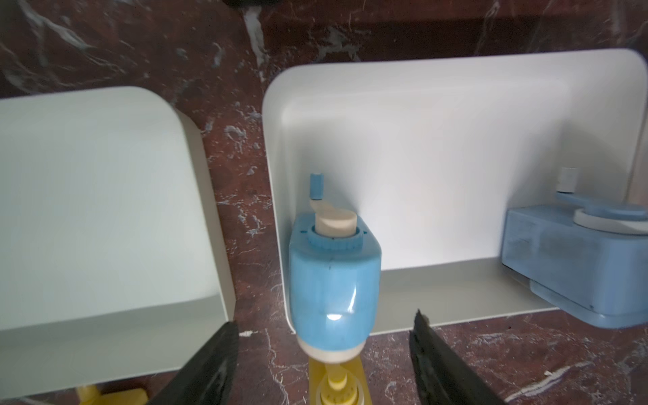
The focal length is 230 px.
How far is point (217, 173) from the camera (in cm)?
18.5
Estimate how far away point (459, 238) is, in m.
0.216
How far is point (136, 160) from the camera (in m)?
0.175
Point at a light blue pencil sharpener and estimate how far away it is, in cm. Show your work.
Location: (334, 260)
Opposite edges: (290, 268), (380, 268)
Apparent size = 380 - 290 = 90 px
Physical size: about 5.1 cm
Depth = focal length * physical size / apparent size = 230 * 5.1 / 90 = 13.0 cm
